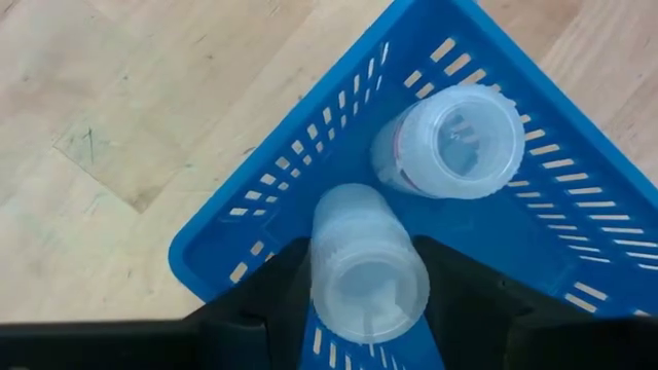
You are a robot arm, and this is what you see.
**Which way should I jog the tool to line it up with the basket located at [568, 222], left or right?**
right

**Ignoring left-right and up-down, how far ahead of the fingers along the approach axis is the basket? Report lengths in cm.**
2.7

